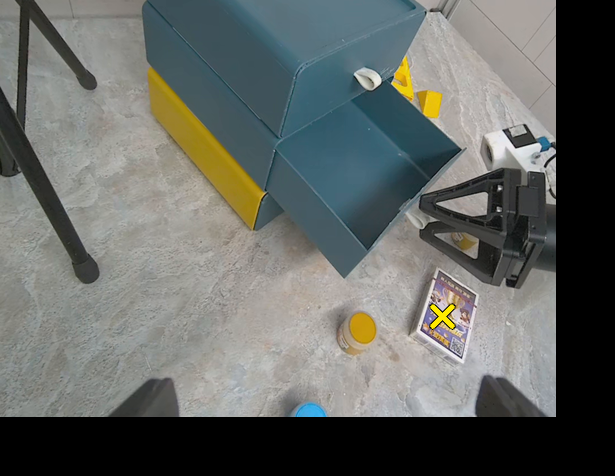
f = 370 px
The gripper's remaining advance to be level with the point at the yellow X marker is 10 inches.
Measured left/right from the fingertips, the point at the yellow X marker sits 5 inches right.
